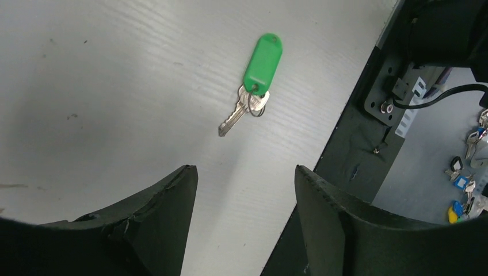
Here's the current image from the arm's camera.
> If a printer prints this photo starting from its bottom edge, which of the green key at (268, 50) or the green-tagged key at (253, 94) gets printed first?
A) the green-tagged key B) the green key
A
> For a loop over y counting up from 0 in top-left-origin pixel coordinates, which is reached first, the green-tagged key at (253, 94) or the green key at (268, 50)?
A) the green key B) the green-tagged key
A
